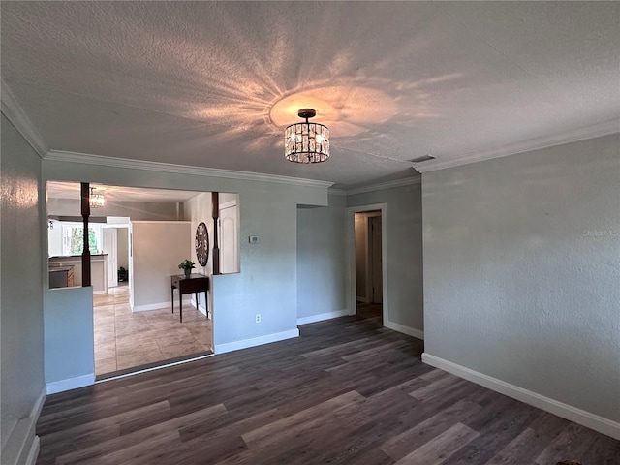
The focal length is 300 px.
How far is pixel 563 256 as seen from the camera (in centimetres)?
257

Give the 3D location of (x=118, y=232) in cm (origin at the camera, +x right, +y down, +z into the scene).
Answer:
(-688, -2, 1071)

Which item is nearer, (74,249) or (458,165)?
(458,165)

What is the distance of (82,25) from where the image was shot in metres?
1.18

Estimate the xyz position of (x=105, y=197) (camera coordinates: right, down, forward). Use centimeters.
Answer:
(-410, -71, 596)

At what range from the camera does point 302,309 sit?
210 inches

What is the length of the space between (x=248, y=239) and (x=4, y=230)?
8.36ft

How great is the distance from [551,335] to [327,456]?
7.15 feet

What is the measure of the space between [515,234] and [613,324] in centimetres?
96

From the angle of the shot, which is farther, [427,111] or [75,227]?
[75,227]

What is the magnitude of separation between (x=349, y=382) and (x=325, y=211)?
3.15 meters

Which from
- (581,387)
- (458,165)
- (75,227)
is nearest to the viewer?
(581,387)

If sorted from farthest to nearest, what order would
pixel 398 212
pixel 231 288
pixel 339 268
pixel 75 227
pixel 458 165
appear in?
1. pixel 75 227
2. pixel 339 268
3. pixel 398 212
4. pixel 231 288
5. pixel 458 165

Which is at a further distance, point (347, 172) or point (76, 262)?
point (76, 262)

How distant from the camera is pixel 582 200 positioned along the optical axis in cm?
247

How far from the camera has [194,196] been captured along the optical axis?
6.27 m

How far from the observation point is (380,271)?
699 cm

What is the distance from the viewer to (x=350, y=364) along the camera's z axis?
3588 mm

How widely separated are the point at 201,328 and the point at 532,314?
15.0 ft

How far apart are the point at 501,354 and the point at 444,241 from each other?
1.26 metres

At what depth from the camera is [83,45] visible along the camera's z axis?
130 cm

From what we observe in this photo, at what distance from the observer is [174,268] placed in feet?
21.9

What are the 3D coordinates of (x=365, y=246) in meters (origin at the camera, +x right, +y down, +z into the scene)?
(1.33, 0.34, 7.11)
